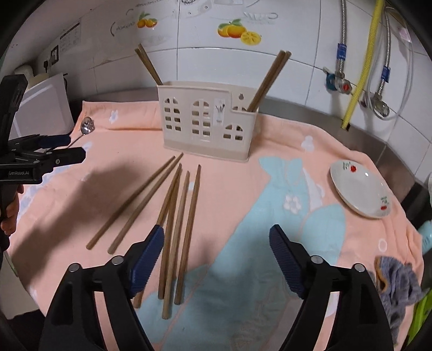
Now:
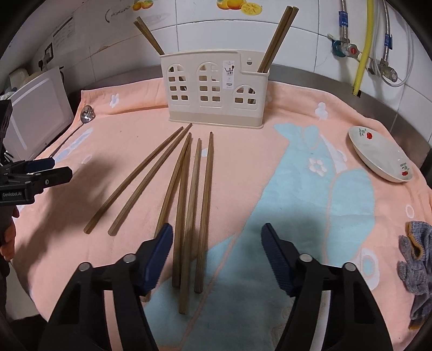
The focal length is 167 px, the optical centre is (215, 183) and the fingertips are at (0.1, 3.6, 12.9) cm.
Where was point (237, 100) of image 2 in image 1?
[225, 136]
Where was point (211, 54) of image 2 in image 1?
[204, 91]
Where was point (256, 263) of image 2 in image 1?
[225, 287]
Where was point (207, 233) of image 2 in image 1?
[187, 259]
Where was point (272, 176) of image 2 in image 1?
[247, 213]
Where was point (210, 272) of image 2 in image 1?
[187, 291]
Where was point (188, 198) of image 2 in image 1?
[173, 229]
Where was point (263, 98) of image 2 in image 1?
[249, 135]
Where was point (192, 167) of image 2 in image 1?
[179, 200]
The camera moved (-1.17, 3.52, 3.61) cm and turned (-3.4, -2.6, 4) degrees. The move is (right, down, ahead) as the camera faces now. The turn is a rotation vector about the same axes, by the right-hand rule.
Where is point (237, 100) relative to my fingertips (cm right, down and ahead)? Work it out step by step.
In image 1: (225, 136)
Lens distortion: too large to triangulate
Depth by eye ≈ 26.1 cm
Right of the camera ≈ 3.8 cm
Down from the camera ≈ -14.3 cm
From the fingertips = (right, down, depth) − fingertips = (3.8, -14.3, 26.1) − (0.1, 3.6, 12.9) = (3.7, -17.9, 13.2) cm
Is that point where the fingertips would close? no
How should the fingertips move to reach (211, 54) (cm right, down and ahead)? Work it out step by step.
In image 1: (204, 91)
Lens distortion: too large to triangulate
Depth by eye ≈ 20.3 cm
Right of the camera ≈ -0.7 cm
Down from the camera ≈ -20.2 cm
From the fingertips = (right, down, depth) − fingertips = (-0.7, -20.2, 20.3) − (0.1, 3.6, 12.9) = (-0.8, -23.8, 7.4) cm
Is that point where the fingertips would close? no
